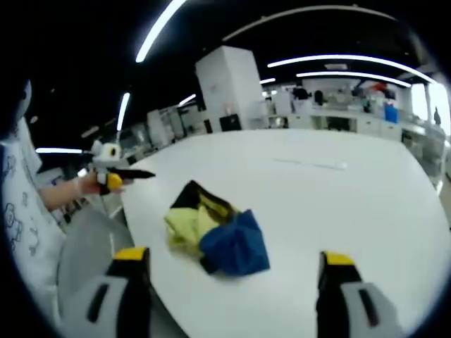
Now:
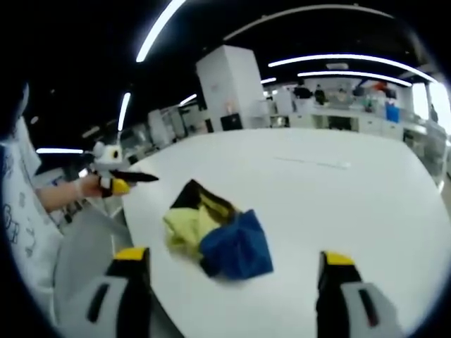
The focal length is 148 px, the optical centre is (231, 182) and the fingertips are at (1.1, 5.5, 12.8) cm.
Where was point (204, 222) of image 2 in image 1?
[203, 222]
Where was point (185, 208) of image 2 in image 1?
[185, 208]
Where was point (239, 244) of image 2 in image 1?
[237, 244]
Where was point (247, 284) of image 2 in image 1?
[245, 281]
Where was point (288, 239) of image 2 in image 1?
[285, 239]
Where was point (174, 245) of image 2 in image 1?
[175, 244]
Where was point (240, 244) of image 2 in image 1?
[238, 243]
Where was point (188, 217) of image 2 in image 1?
[188, 217]
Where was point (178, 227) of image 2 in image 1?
[179, 226]
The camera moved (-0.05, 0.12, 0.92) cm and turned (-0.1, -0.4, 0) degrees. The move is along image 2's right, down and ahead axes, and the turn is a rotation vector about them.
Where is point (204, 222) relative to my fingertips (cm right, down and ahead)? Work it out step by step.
Same point in image 1: (203, 222)
Lens distortion: small
With the camera's turn undone = (203, 222) rotated by (0.1, 0.4, 0) degrees = (204, 222)
Parallax in x = 204 − 204 = 0 px, too small to triangulate
Depth ≈ 25.0 cm
Right of the camera ≈ -4.9 cm
Down from the camera ≈ 7.1 cm
From the fingertips = (right, down, depth) − fingertips = (-4.9, 7.1, 25.0) − (1.1, 5.5, 12.8) = (-6.0, 1.6, 12.2) cm
If I closed now, would that point be between the fingertips? no
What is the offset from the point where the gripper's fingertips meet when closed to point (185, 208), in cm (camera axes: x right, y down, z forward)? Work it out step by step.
Same point in image 1: (185, 208)
Lens distortion: small
With the camera's turn undone = (185, 208) rotated by (0.1, 0.4, 0) degrees = (186, 208)
Parallax in x = 186 − 185 = 1 px, too small to triangulate
Depth ≈ 29.8 cm
Right of the camera ≈ -9.7 cm
Down from the camera ≈ 5.6 cm
From the fingertips = (right, down, depth) − fingertips = (-9.7, 5.6, 29.8) − (1.1, 5.5, 12.8) = (-10.8, 0.1, 17.0) cm
If I closed now, would that point be between the fingertips? no
